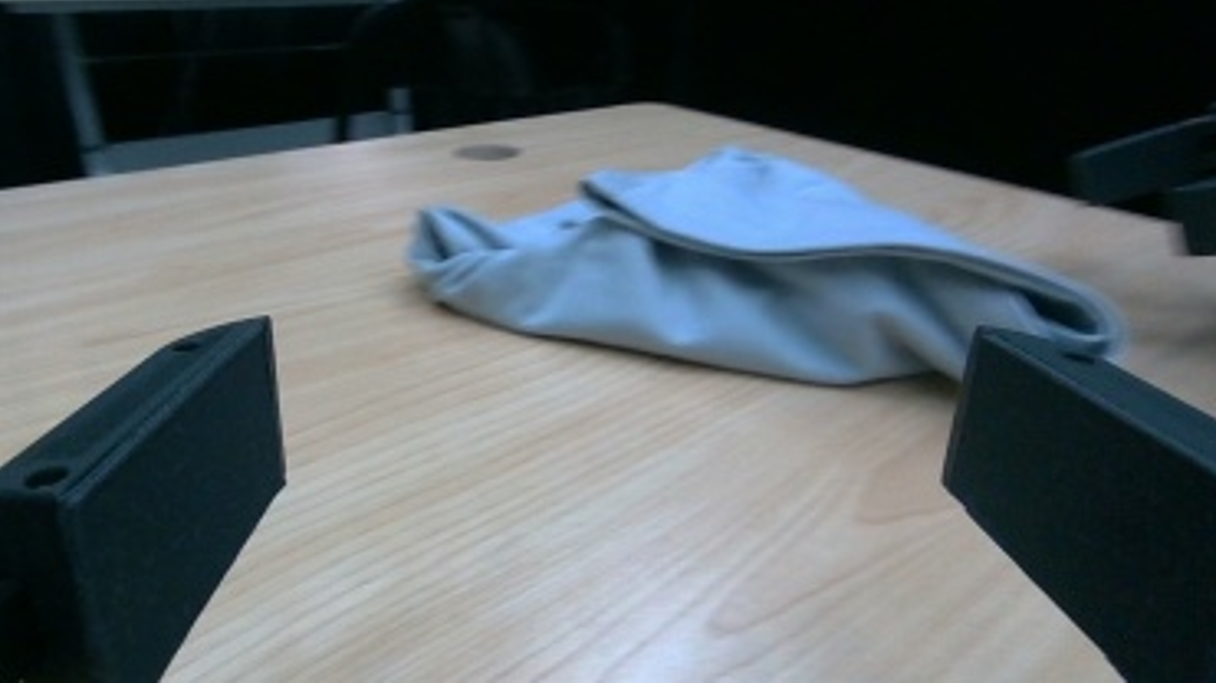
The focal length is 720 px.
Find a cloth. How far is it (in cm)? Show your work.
Position in the image: (760, 267)
Endpoints: (439, 207), (1122, 327)
Size in the image = sqrt((1122 - 439)**2 + (327 - 207)**2) = 693 px
True size ~ 24.0 cm
Distance = focal length * true size / size in the image = 720 * 24.0 / 693 = 24.9 cm
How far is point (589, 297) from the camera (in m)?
0.268
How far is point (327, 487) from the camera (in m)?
0.198
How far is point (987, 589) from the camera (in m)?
0.167
